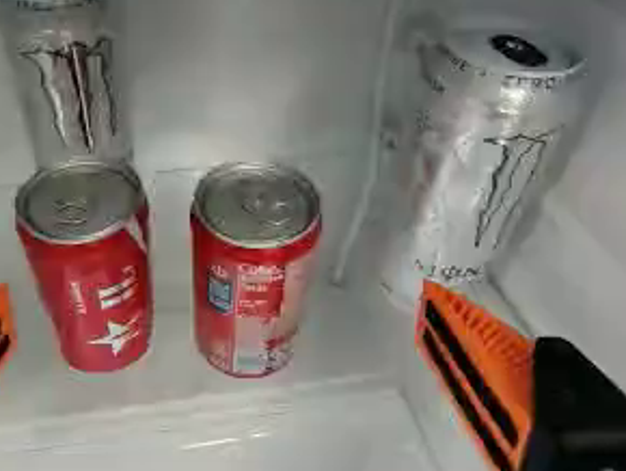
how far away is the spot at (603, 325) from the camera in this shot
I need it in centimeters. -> 27
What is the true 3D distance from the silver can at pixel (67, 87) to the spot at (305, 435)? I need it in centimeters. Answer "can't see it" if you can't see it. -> 33
